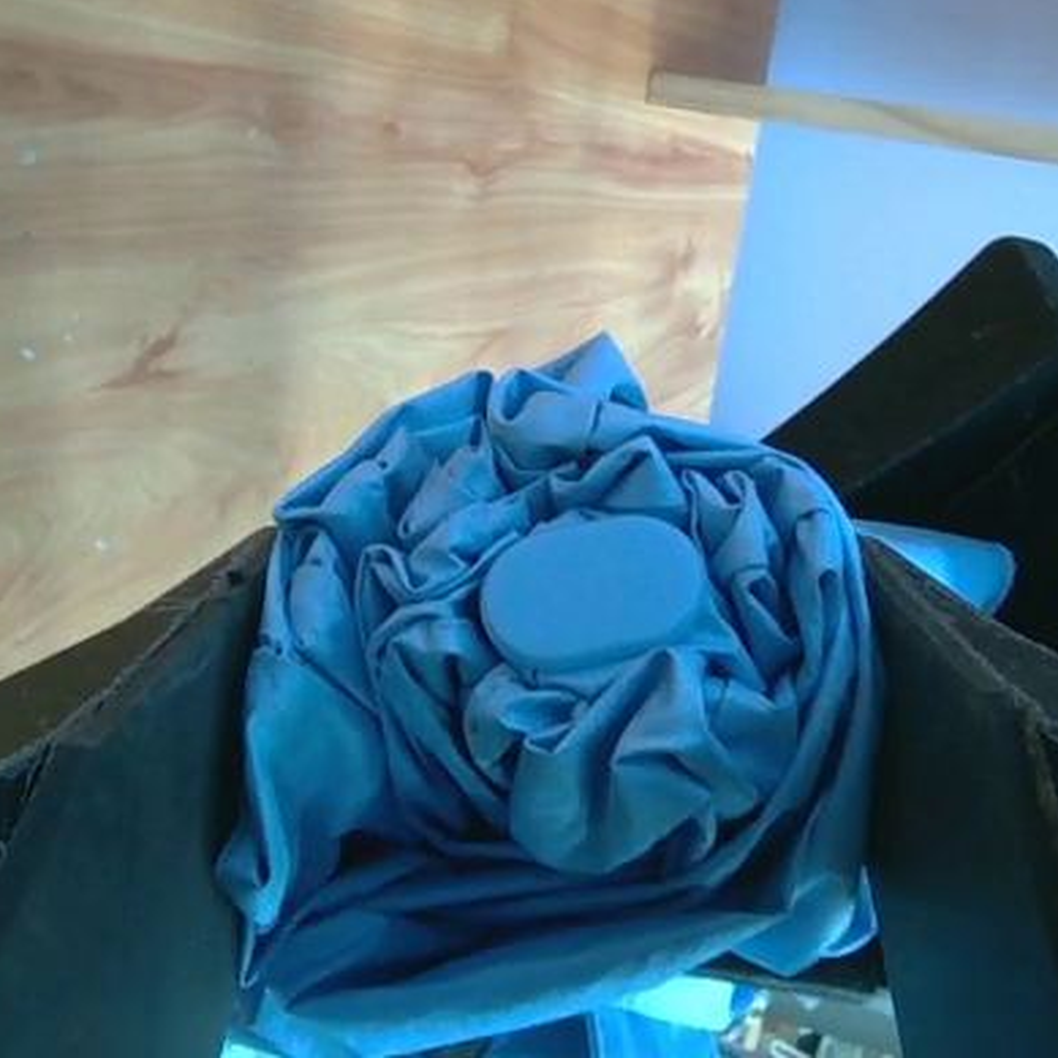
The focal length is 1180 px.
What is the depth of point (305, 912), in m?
0.111
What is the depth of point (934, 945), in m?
0.105
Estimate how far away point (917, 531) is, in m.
0.179
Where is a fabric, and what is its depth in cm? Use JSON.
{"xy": [529, 839], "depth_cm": 10.6}
